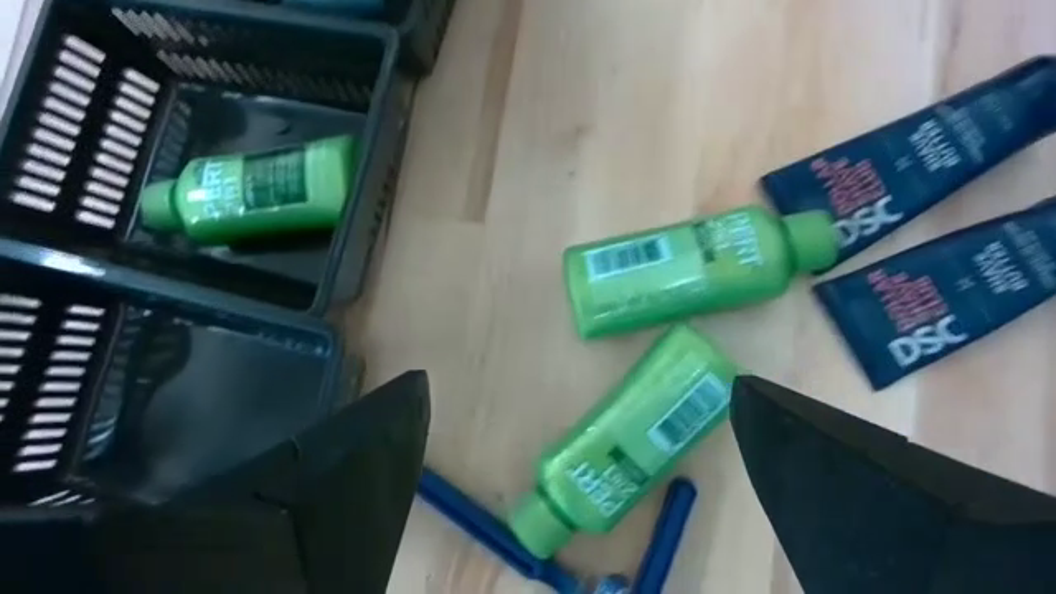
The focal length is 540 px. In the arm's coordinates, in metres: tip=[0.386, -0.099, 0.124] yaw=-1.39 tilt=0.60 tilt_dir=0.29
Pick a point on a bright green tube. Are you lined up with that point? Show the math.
Bright green tube: at (636, 438)
Spot straight below the gripper: (580, 413)
Error right in the image ≈ 0.020 m
Error up in the image ≈ -0.009 m
Image right, in the arm's axes = (cos(yaw), sin(yaw)) = (cos(-1.39), sin(-1.39)) = (0.180, -0.984)
Image up, in the arm's axes = (-sin(yaw), cos(yaw)) = (0.984, 0.180)
Move = error right × image right + error up × image up = 0.020 × (0.180, -0.984) + (-0.009) × (0.984, 0.180) = (-0.005, -0.021) m
Goal = tip + move = (0.386, -0.099) + (-0.005, -0.021) = (0.381, -0.120) m
Distance to move = √((-0.005)² + (-0.021)²) = 0.022 m
Lined up (within 0.02 m)? 0.022 ≥ 0.02, so no
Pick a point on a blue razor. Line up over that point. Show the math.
Blue razor: at (494, 528)
Spot straight below the gripper: (580, 413)
Error right in the image ≈ -0.035 m
Error up in the image ≈ -0.045 m
Image right, in the arm's axes = (cos(yaw), sin(yaw)) = (cos(-1.39), sin(-1.39)) = (0.180, -0.984)
Image up, in the arm's axes = (-sin(yaw), cos(yaw)) = (0.984, 0.180)
Move = error right × image right + error up × image up = -0.035 × (0.180, -0.984) + (-0.045) × (0.984, 0.180) = (-0.051, 0.026) m
Goal = tip + move = (0.386, -0.099) + (-0.051, 0.026) = (0.335, -0.073) m
Distance to move = √((-0.051)² + 0.026²) = 0.057 m
Lined up before moving (within 0.02 m)? 0.057 ≥ 0.02, so no
